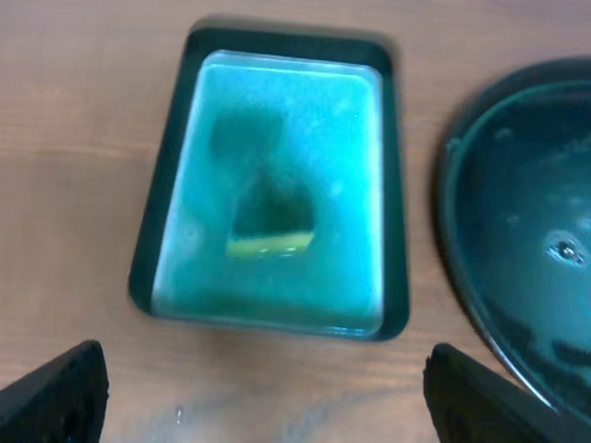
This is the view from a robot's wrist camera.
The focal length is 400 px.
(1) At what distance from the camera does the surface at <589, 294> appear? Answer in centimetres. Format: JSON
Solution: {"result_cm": 32.5}
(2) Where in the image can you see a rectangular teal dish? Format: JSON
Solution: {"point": [394, 185]}
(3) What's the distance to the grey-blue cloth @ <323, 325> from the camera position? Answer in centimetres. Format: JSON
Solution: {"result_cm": null}
